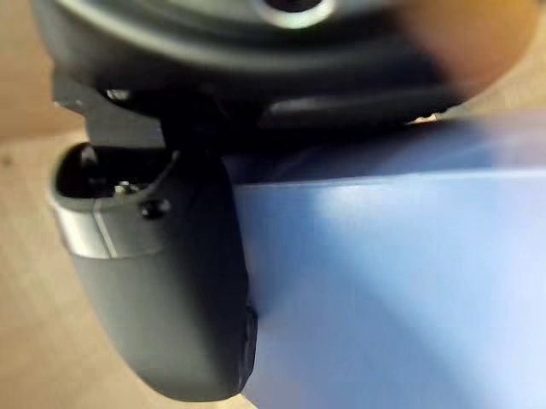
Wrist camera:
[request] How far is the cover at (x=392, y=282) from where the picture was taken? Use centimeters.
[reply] 6.3 cm
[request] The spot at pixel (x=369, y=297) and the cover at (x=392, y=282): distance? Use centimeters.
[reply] 0.8 cm
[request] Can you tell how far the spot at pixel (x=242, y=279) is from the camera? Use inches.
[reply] 3.0 in
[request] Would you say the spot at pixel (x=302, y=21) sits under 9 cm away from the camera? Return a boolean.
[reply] true
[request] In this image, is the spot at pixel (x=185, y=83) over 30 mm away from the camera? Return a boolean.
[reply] true
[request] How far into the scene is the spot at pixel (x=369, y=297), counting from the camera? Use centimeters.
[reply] 6.7 cm
